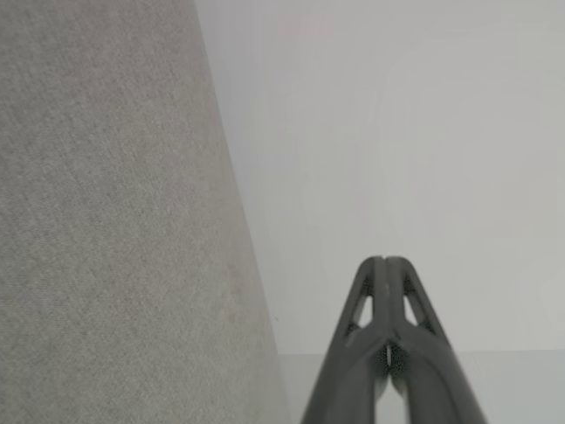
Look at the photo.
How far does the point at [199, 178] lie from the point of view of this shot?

34.4cm

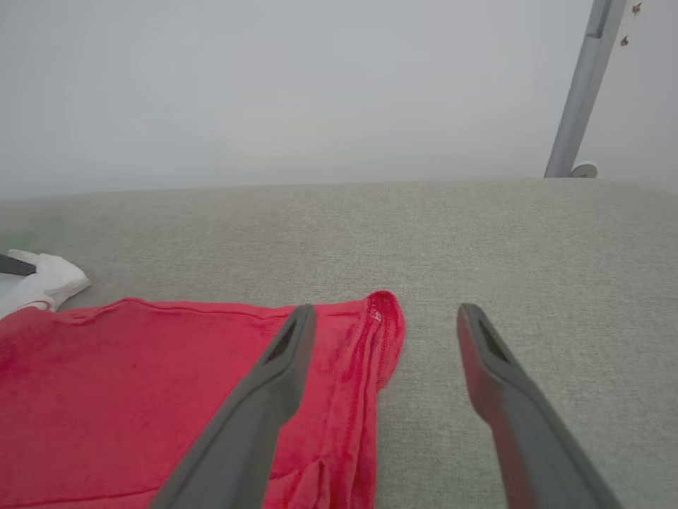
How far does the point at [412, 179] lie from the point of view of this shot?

54.7cm

